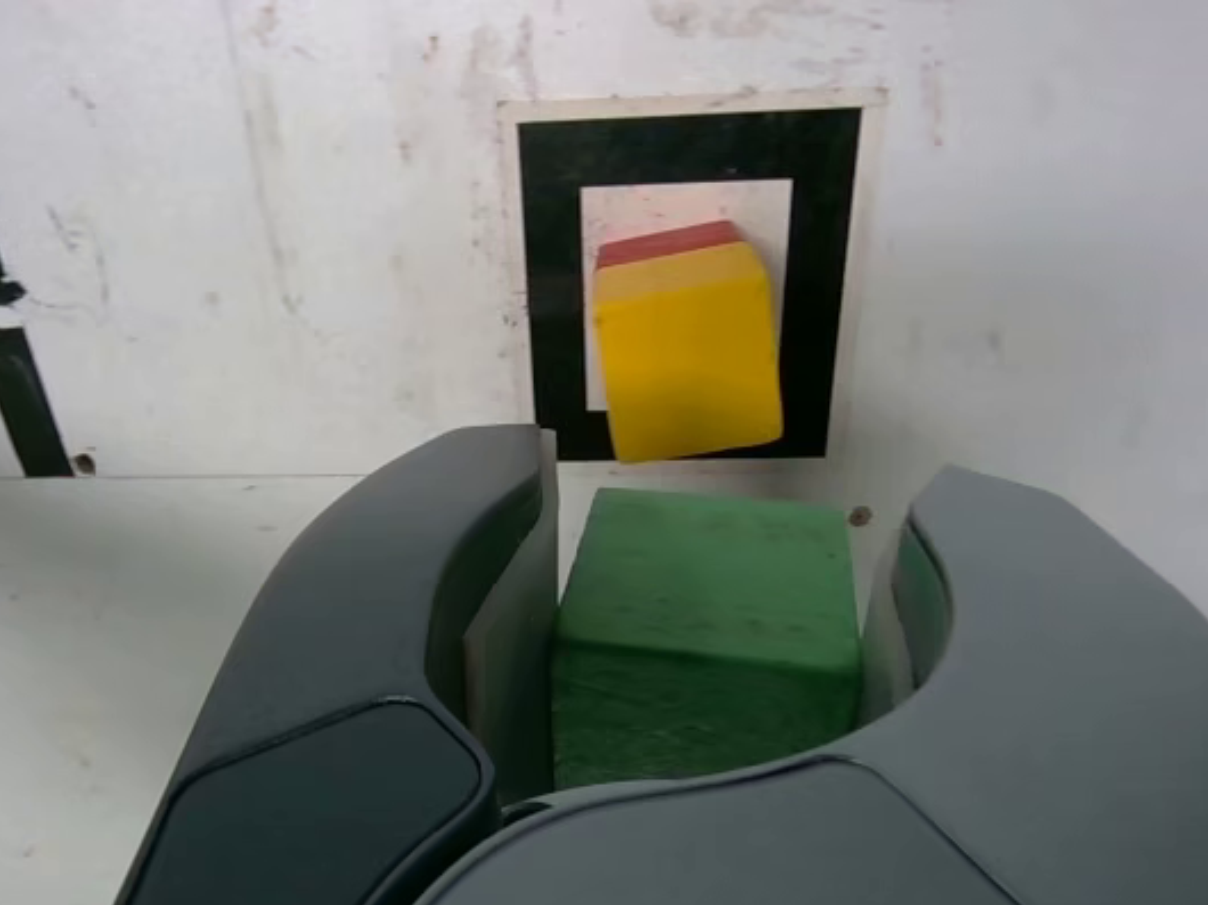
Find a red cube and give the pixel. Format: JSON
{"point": [666, 240]}

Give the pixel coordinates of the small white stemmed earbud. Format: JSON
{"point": null}

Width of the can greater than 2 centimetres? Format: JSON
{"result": null}

